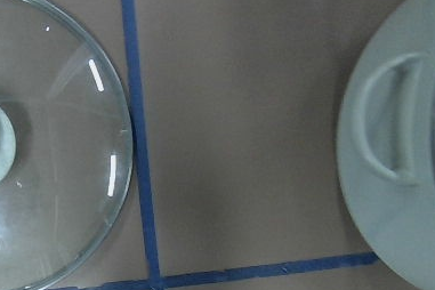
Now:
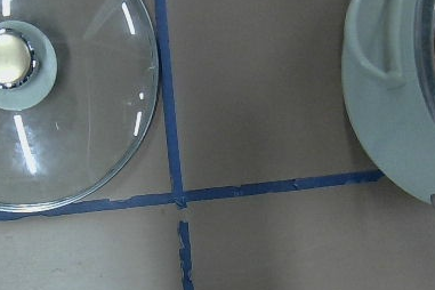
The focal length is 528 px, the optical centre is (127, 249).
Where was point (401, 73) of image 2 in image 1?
[413, 172]
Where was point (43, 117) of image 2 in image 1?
[0, 200]
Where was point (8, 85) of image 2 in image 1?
out of view
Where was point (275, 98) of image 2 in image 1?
[261, 175]
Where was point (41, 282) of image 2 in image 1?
out of view
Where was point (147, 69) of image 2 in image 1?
[119, 142]
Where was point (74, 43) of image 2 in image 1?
[35, 114]
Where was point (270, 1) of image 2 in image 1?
[254, 68]
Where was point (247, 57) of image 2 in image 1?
[229, 130]
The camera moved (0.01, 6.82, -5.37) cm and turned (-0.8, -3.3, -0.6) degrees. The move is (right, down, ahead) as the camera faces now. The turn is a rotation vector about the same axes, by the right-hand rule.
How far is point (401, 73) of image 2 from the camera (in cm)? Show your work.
Same point in image 1: (413, 172)
Lens distortion: small
Corrected for the turn = (413, 172) rotated by (0.8, 3.3, 0.6) degrees = (455, 165)
Disparity in y = 165 - 73 = 92 px
Pixels from centre = 165 - 249 = -84 px
Depth = (focal length * move down - pixels from centre * move ahead) / disparity = (528 * 6.82 - (-84) * (-5.37)) / 92 = (3600.96 - 451.08) / 92 = 3149.88 / 92 = 34.2 cm
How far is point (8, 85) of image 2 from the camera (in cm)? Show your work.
Same point in image 1: out of view, so can't triangulate
Estimated depth ≈ 40.3 cm
